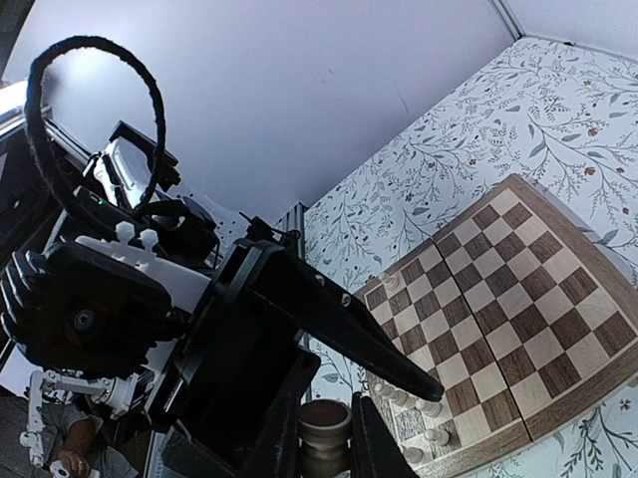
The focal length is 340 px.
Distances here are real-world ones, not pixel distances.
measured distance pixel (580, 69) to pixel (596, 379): 51 centimeters.
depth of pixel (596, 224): 28 centimeters.
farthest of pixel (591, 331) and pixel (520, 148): Pixel (520, 148).
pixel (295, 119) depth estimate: 77 centimeters.
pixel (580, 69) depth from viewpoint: 41 centimeters.
